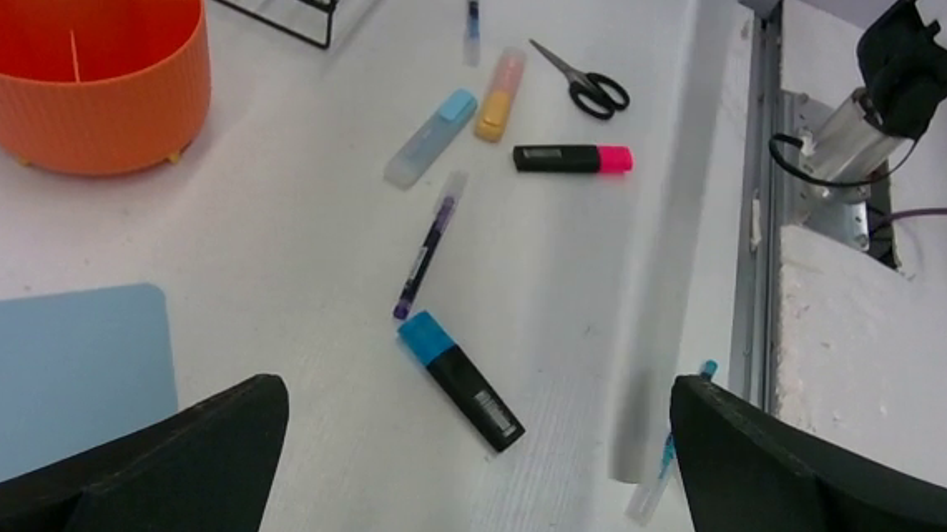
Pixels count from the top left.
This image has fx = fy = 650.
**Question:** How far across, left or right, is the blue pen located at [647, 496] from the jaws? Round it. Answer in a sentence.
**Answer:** The off-center distance of the blue pen located at [647, 496] from the gripper centerline is 10cm right.

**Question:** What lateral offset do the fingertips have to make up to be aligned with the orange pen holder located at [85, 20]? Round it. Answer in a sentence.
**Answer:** Laterally, the orange pen holder located at [85, 20] lies away from the gripper tips by 23cm left.

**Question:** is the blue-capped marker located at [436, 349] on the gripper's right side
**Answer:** no

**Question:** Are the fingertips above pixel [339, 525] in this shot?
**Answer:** Yes.

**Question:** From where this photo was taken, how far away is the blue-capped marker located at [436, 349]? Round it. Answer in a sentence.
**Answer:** The distance between the lens and the blue-capped marker located at [436, 349] is 42cm.

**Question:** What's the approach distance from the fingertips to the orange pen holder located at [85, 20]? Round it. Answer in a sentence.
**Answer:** For the fingertips to be even with the orange pen holder located at [85, 20], the arm must advance 28cm.

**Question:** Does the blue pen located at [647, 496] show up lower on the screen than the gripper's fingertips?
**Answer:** Yes.

